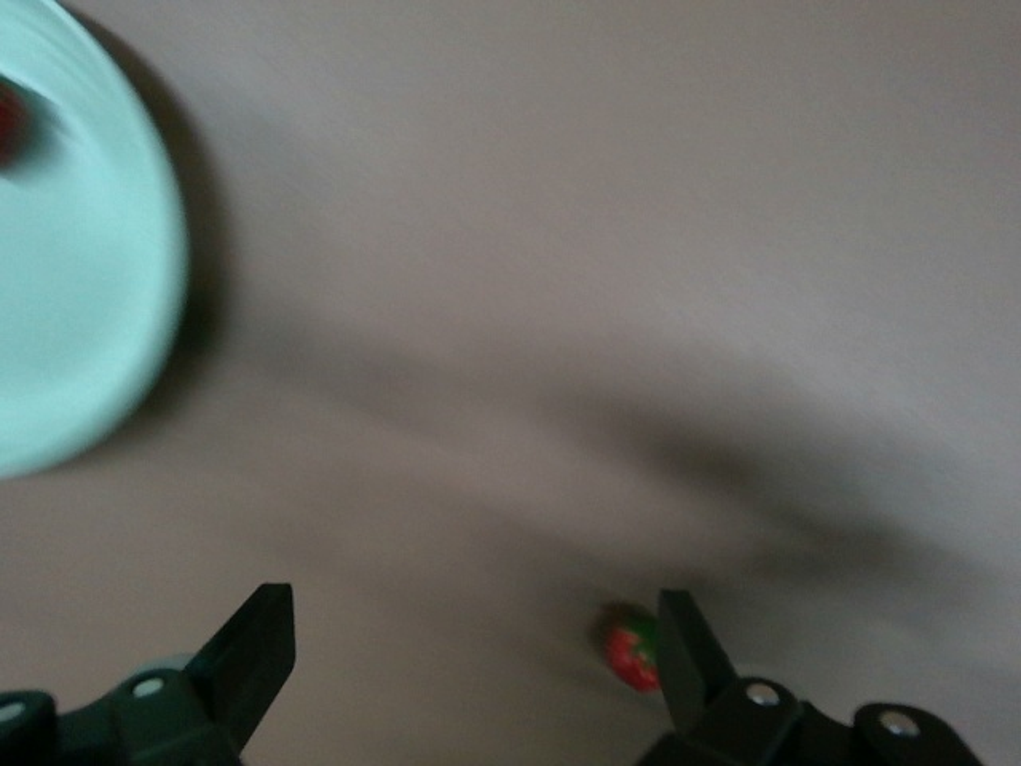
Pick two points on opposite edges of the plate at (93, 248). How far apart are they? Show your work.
True size ≈ 14.8 cm
Edge pixels: (93, 39), (93, 442)
Apparent size = 442 - 39 = 403 px
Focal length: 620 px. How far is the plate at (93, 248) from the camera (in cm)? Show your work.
Depth = focal length * true size / apparent size = 620 * 14.8 / 403 = 22.8 cm
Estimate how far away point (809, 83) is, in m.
0.246
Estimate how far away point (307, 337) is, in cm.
26.3
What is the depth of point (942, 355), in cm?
27.0
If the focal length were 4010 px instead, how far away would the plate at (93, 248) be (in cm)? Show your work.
Depth = focal length * true size / apparent size = 4010 * 14.8 / 403 = 147.3 cm
